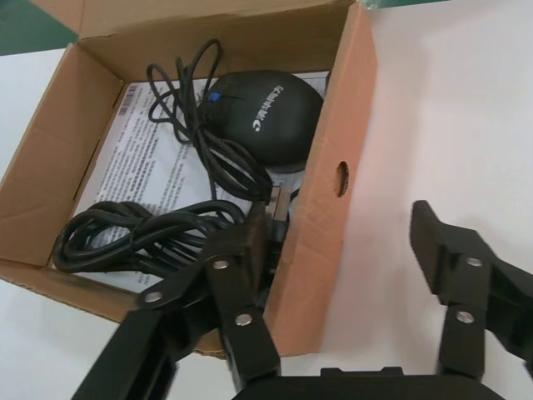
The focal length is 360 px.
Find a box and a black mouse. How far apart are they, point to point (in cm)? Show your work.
Box: pixel (290, 35), depth ~ 22.1 cm
Black mouse: pixel (262, 104), depth ~ 20.2 cm
Offset in the image plane ~ 5.0 cm
Depth offset = 22.1 - 20.2 = 1.9 cm
Straight-line distance = sqrt(offset in the image plane**2 + depth offset**2) = sqrt(5.0**2 + 1.9**2) = 5.3 cm
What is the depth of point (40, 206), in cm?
26.3
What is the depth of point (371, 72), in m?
0.21
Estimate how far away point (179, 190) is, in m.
0.25
